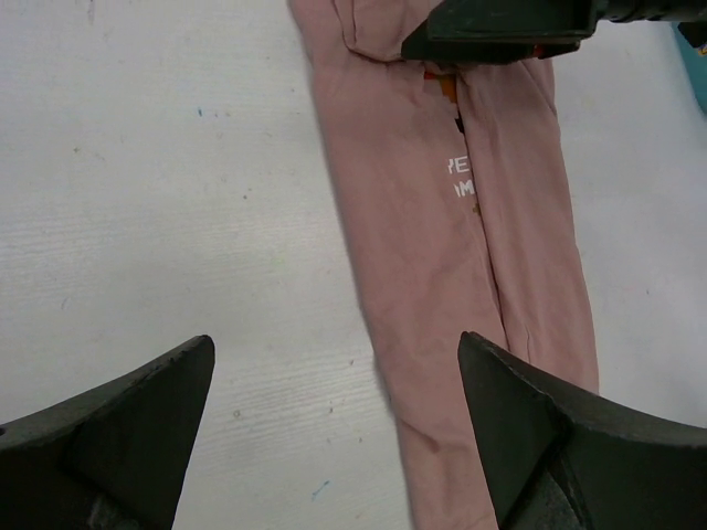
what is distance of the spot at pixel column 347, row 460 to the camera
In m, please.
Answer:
0.304 meters
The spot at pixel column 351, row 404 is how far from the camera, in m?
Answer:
0.310 meters
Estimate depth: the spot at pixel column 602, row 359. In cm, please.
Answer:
41.8 centimeters
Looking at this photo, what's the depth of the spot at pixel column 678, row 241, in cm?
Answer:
48.6 centimeters
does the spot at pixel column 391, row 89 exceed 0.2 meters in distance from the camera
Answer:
Yep
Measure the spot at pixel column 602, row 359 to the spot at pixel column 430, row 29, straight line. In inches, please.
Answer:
13.9 inches
